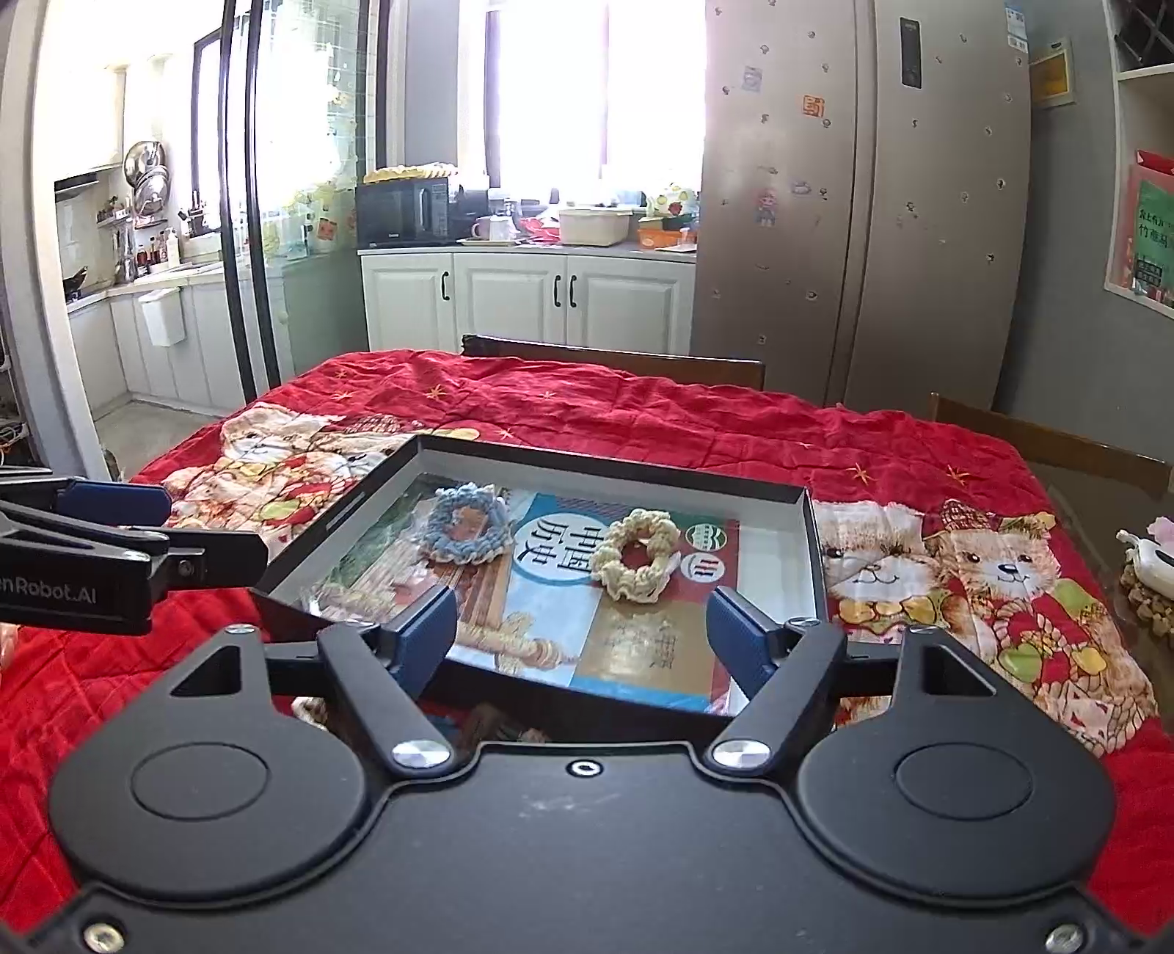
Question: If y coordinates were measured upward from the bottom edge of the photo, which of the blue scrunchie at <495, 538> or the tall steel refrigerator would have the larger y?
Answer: The tall steel refrigerator

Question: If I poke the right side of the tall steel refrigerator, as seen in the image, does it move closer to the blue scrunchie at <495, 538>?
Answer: Yes

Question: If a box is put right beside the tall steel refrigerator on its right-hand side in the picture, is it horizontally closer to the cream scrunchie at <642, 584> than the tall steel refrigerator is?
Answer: No

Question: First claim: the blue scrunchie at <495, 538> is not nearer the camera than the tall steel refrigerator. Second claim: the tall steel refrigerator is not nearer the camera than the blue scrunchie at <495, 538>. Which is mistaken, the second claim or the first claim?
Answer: The first claim

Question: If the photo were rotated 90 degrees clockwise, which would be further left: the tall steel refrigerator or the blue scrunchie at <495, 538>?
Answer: The blue scrunchie

